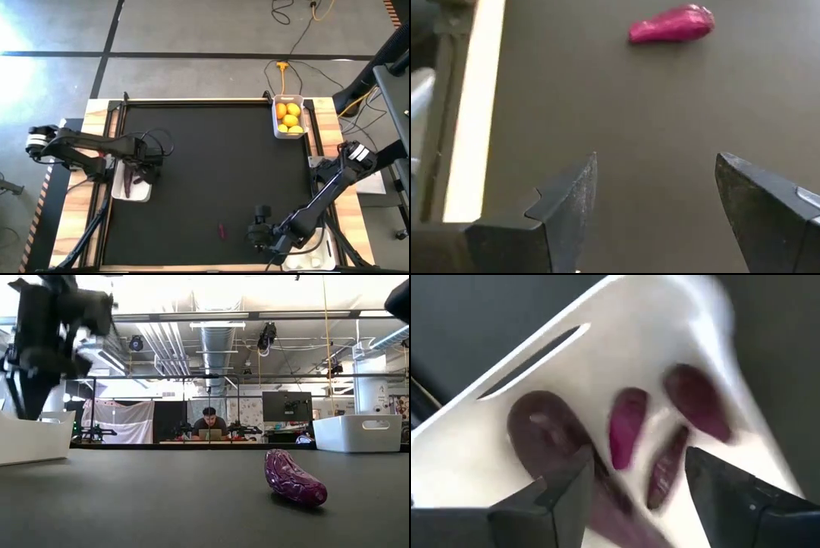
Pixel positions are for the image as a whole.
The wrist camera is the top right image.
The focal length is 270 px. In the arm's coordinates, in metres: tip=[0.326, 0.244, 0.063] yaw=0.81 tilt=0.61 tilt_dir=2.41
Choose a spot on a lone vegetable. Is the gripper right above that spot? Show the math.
Lone vegetable: pixel (673, 23)
Spot straight below the gripper: (656, 179)
Error right in the picture ≈ 0.012 m
Error up in the picture ≈ 0.107 m
Picture right, in the arm's axes = (cos(yaw), sin(yaw)) = (cos(0.81), sin(0.81)) = (0.689, 0.724)
Picture up, in the arm's axes = (-sin(yaw), cos(yaw)) = (-0.724, 0.689)
Move = error right × picture right + error up × picture up = 0.012 × (0.689, 0.724) + 0.107 × (-0.724, 0.689) = (-0.069, 0.082) m
Target = tip + move = (0.326, 0.244) + (-0.069, 0.082) = (0.257, 0.326) m
Length of the move = √((-0.069)² + 0.082²) = 0.107 m
Lined up (within 0.02 m)? 0.107 ≥ 0.02, so no
